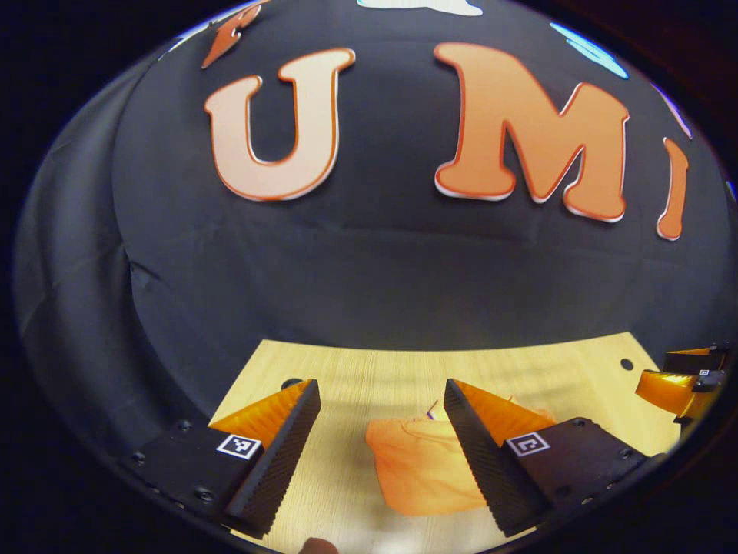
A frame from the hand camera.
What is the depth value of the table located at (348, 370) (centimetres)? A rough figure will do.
approximately 53 cm
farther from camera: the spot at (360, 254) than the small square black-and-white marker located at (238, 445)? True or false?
true
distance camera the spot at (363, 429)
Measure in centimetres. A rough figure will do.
approximately 38 cm
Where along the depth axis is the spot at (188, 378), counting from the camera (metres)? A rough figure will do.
approximately 0.50 m
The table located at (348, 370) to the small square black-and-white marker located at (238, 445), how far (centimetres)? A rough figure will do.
approximately 50 cm
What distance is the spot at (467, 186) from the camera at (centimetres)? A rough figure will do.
approximately 30 cm
